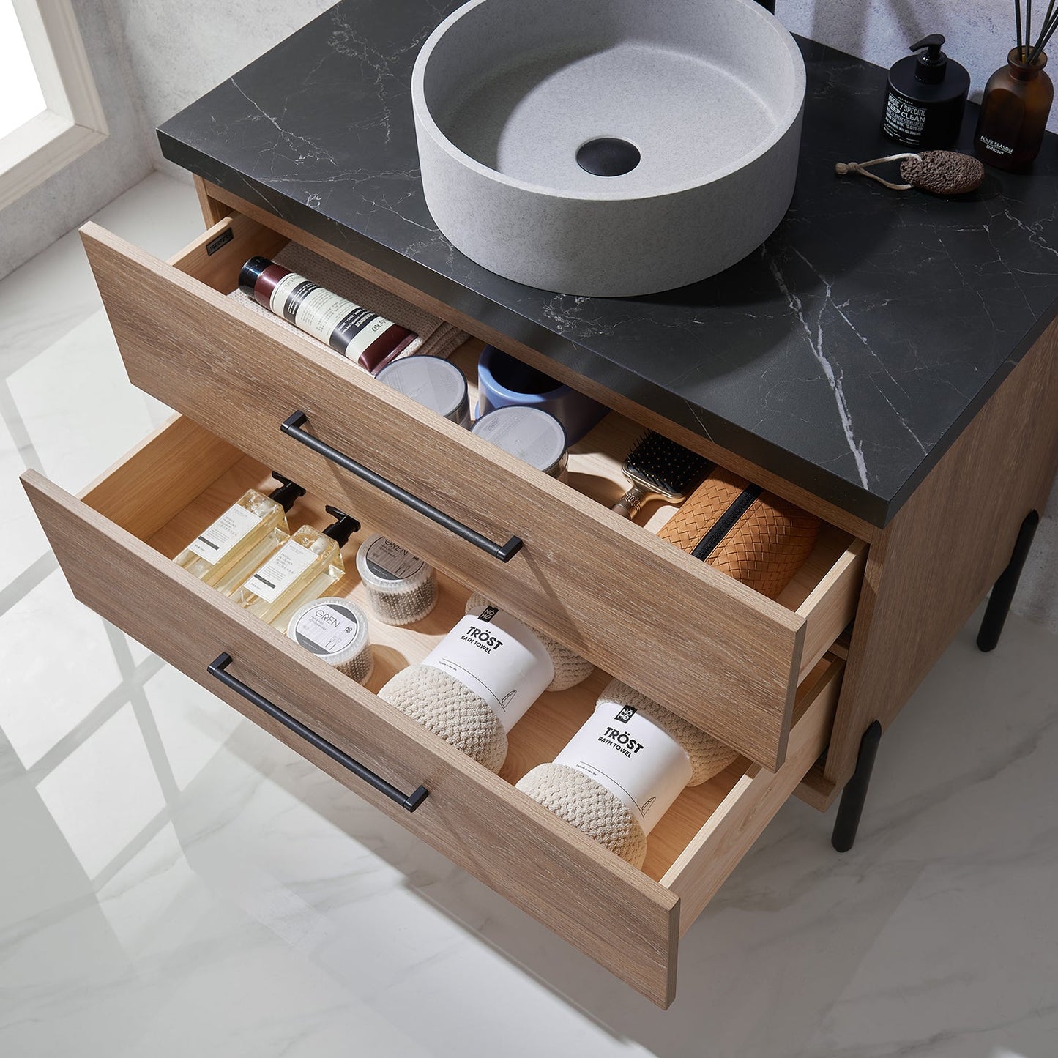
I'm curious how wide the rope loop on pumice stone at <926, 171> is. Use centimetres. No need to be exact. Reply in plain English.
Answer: The rope loop on pumice stone at <926, 171> has a width of 4 cm.
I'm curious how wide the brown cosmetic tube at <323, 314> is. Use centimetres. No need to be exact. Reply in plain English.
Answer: The brown cosmetic tube at <323, 314> has a width of 5 cm.
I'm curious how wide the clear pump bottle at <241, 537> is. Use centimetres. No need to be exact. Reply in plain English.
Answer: The clear pump bottle at <241, 537> has a width of 7 cm.
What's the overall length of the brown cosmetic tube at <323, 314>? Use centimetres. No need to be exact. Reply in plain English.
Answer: The actual length of the brown cosmetic tube at <323, 314> is close to 20 cm.
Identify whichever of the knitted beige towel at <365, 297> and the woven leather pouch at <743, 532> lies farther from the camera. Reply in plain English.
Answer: Comparing the woven leather pouch at <743, 532> and the knitted beige towel at <365, 297>, the more distant object is the knitted beige towel.
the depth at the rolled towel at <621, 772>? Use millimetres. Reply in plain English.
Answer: The estimated depth of the rolled towel at <621, 772> from the camera is 2232 mm.
